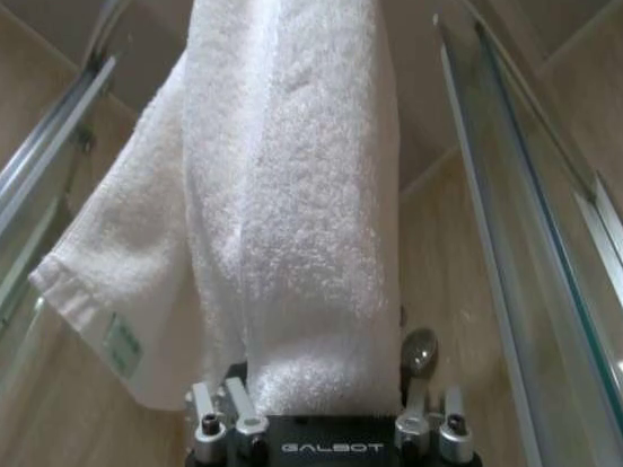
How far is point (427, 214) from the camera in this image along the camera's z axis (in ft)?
3.651

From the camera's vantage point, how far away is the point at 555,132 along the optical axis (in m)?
0.645

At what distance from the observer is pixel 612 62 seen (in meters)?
0.833

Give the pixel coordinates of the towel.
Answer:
(298, 202)

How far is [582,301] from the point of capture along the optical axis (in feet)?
0.992

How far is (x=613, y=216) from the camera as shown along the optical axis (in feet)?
2.179

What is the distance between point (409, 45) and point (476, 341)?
0.571m

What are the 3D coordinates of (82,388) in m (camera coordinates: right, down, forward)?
(-0.511, 0.260, 0.791)

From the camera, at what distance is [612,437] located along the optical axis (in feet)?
0.818

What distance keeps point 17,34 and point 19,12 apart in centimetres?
4.3

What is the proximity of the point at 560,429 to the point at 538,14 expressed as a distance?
2.959ft

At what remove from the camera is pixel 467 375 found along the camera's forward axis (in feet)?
2.657

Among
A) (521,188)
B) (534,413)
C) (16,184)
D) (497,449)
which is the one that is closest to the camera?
(534,413)

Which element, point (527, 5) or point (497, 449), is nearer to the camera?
point (497, 449)

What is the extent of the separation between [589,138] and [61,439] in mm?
1214

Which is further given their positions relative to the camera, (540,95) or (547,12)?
(547,12)

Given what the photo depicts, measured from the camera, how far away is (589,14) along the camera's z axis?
898 millimetres

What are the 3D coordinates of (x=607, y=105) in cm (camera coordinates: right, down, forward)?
(62.9, -20.3, 80.2)
